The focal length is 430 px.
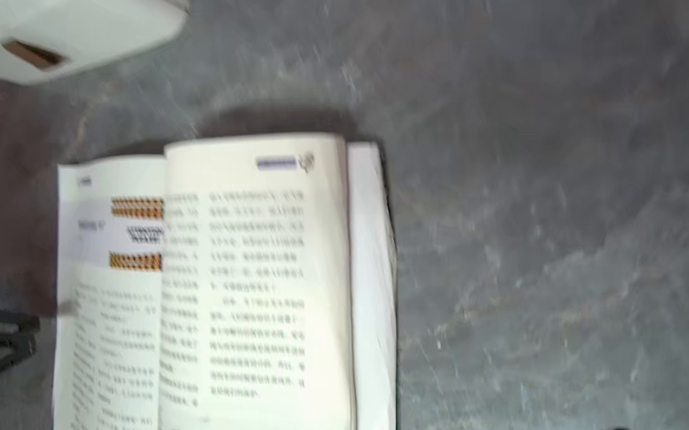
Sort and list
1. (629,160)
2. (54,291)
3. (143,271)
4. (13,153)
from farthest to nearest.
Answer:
(13,153) > (54,291) > (143,271) > (629,160)

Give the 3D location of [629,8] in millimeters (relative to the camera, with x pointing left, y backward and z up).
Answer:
(-138, -194, 93)

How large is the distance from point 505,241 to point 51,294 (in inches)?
17.49

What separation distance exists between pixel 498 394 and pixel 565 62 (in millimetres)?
164

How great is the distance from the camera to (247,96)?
0.325 meters

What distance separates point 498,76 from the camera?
0.227 m

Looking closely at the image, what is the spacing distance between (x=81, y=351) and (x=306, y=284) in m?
0.260

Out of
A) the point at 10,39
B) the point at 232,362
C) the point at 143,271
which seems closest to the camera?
the point at 232,362

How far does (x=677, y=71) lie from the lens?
0.182 metres

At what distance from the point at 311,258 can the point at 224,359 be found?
88 mm

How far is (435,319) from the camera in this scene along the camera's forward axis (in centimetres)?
24.2

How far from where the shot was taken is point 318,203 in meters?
0.256

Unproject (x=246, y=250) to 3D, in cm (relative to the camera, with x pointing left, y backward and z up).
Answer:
(5.9, -27.7, -2.0)

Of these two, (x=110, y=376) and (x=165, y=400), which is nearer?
(x=165, y=400)

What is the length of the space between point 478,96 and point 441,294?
106 millimetres

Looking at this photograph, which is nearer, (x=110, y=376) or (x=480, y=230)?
(x=480, y=230)

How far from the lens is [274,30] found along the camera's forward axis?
314 mm

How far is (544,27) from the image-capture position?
21.5 cm

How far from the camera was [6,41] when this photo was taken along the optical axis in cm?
38.1

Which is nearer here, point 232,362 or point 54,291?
point 232,362

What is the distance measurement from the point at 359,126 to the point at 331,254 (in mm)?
78

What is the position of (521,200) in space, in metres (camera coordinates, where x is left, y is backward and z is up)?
(-0.094, -0.218, 0.007)

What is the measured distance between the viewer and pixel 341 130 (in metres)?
0.280
